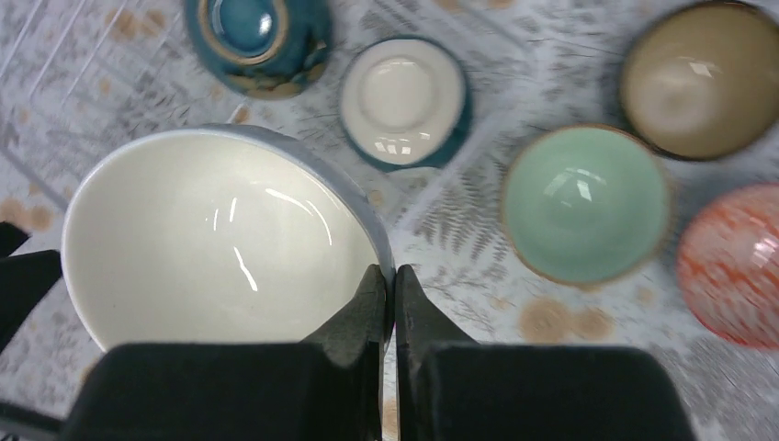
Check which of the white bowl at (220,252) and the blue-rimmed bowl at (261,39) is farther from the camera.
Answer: the blue-rimmed bowl
